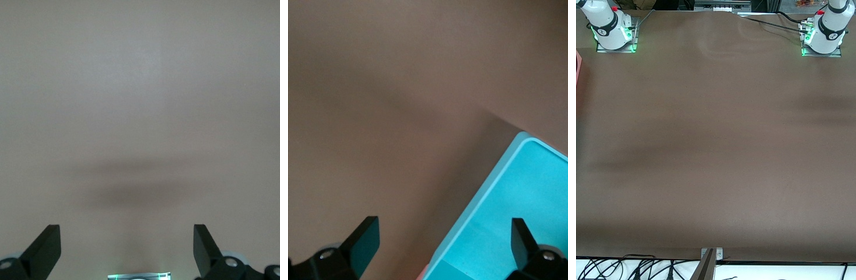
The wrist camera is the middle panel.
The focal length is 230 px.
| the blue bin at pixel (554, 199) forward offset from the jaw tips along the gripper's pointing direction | 19.8 cm |
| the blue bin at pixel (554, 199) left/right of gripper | Right |
